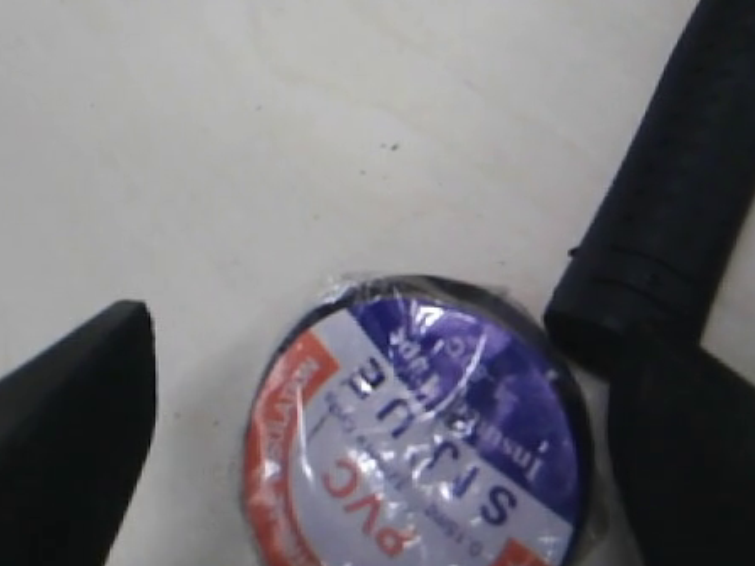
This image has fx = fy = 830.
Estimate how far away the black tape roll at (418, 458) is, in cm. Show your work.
Actual size ≈ 4.7 cm
Edge pixels: (244, 440), (588, 440)
Size in pixels = 588 - 244 = 344 px
Distance = focal length × actual size / size in pixels = 830 × 4.7 / 344 = 11.3 cm
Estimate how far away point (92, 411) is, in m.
0.096
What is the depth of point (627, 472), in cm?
11.3
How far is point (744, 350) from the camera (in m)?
0.138
